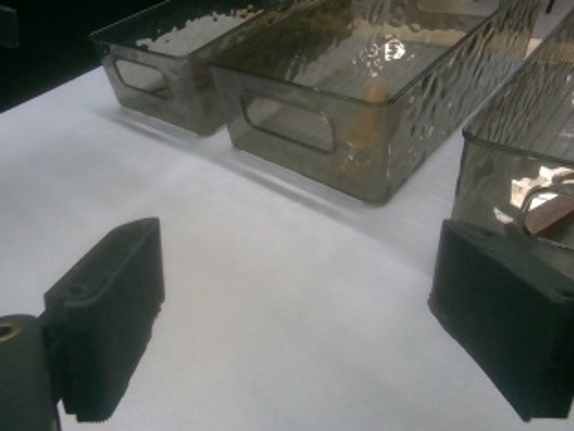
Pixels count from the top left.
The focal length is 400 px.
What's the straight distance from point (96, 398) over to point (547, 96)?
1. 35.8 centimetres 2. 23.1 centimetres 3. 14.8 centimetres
1
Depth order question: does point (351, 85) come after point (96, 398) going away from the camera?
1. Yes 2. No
1
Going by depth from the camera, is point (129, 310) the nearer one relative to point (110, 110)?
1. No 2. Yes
2
